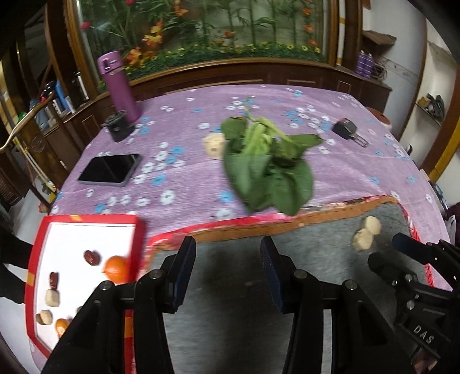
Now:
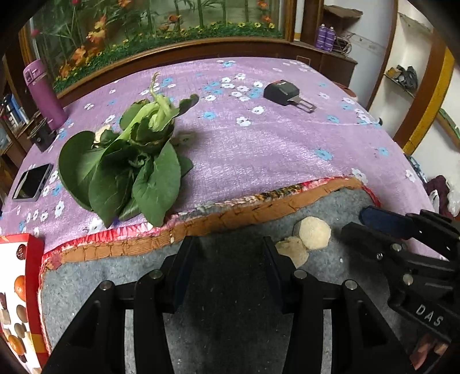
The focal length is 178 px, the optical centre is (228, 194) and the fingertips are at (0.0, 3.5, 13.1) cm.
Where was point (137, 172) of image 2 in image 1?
[270, 177]
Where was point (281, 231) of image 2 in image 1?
[357, 224]
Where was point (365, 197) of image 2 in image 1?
[399, 209]
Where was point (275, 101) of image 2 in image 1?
[340, 136]
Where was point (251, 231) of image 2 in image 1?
[342, 222]
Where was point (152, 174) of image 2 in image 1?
[284, 180]
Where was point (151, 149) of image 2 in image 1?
[293, 164]
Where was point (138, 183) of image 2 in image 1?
[274, 184]
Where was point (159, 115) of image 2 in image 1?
[278, 138]
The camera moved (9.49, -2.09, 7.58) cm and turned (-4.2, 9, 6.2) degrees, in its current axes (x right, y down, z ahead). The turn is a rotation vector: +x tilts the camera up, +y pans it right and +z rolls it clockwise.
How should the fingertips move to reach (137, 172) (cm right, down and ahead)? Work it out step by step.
Same point in image 1: (270, 177)
Lens distortion: too large to triangulate
Depth ≈ 14.3 cm
Right of the camera ≈ -8.1 cm
Down from the camera ≈ -1.9 cm
Offset = (right, down, depth) − fingertips = (-8.1, -1.9, 14.3) − (0.0, 3.5, 13.1) = (-8.1, -5.4, 1.2) cm
Between the fingers? no
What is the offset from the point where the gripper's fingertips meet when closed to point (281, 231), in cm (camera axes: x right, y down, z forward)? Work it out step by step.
Same point in image 1: (357, 224)
Lens distortion: too large to triangulate
Depth ≈ 12.7 cm
Right of the camera ≈ 4.0 cm
Down from the camera ≈ 2.8 cm
Offset = (right, down, depth) − fingertips = (4.0, 2.8, 12.7) − (0.0, 3.5, 13.1) = (4.0, -0.7, -0.4) cm
Between the fingers? maybe
